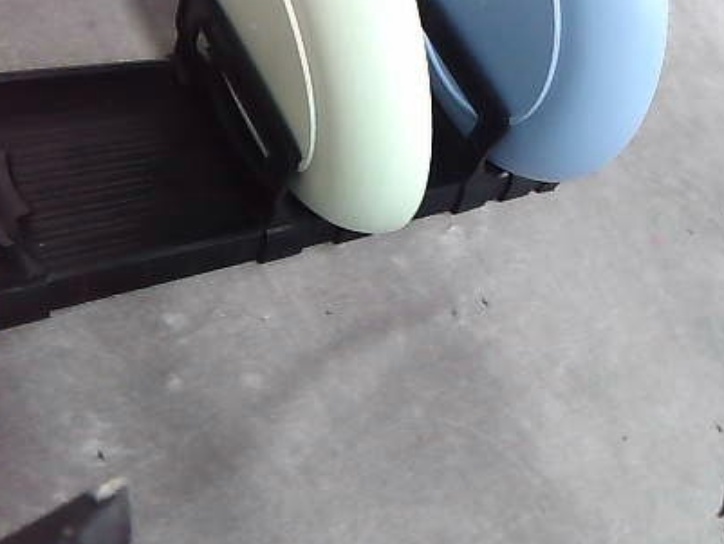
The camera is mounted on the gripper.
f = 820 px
[request] Pixel column 531, row 215 vs pixel column 49, row 64, which is nearer the lens?
[reply] Pixel column 49, row 64
[request] Pixel column 289, row 485 — depth?
[reply] About 35.7 cm
[request] How far off is pixel column 62, row 18 from pixel column 490, row 201?
[reply] About 25.5 cm
[request] Could you work out the distance between pixel column 49, row 64 and pixel column 692, row 315?
[reply] About 40.4 cm
[request] Which is at less depth: pixel column 62, row 18 or pixel column 343, row 82?
[reply] Pixel column 343, row 82
[request] What is the direct line distance between pixel column 289, row 485 and pixel column 531, row 215?
[reply] About 24.4 cm
